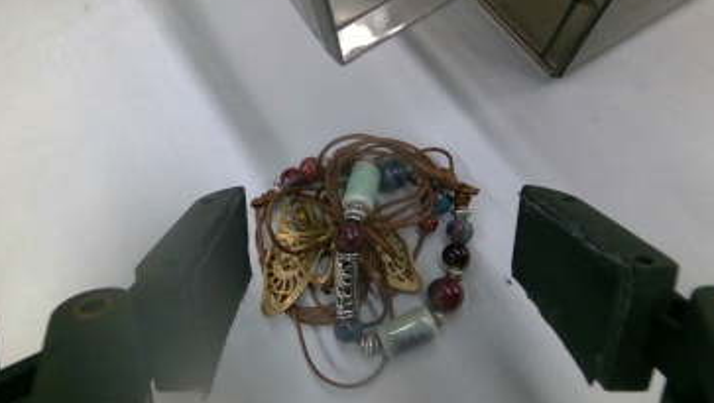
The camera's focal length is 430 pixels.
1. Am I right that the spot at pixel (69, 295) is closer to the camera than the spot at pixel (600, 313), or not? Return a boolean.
false
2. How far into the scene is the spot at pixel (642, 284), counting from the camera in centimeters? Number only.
6
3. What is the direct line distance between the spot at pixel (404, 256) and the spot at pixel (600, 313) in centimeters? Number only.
7
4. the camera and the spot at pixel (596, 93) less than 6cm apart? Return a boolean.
false
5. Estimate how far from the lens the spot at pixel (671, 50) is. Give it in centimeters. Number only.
15
